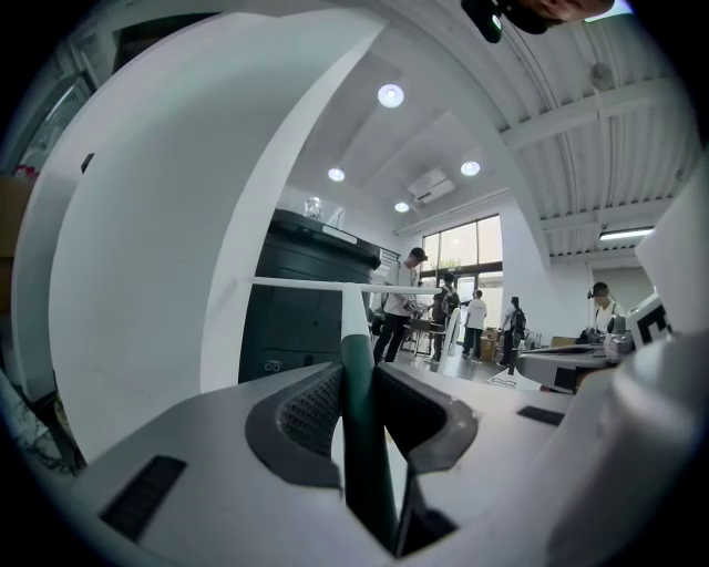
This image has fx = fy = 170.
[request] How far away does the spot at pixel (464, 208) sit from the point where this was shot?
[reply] about 4.58m
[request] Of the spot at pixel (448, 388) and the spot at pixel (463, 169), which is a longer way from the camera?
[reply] the spot at pixel (463, 169)
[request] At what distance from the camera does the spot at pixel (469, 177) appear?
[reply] about 3.84m
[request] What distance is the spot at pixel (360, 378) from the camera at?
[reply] about 0.09m
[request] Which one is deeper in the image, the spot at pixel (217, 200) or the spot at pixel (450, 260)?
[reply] the spot at pixel (450, 260)
